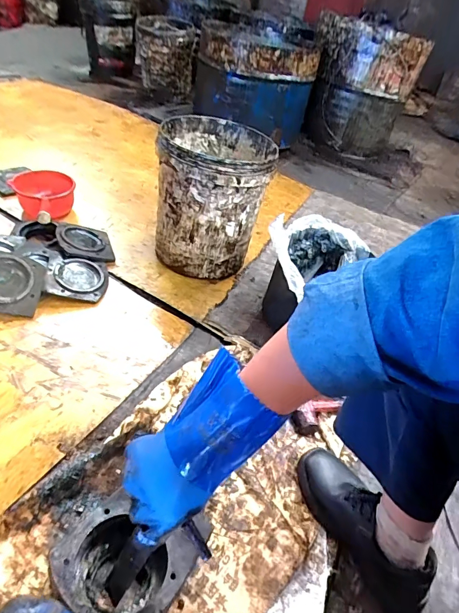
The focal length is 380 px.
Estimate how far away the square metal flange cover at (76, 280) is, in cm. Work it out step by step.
Edges: (46, 272), (108, 285)
Real size ≈ 16.6 cm
Size in the image = √((108 - 46)² + (285 - 272)²) = 63 px
Distance from the camera = focal length · real size / size in the image = 380 · 16.6 / 63 = 100.1 cm
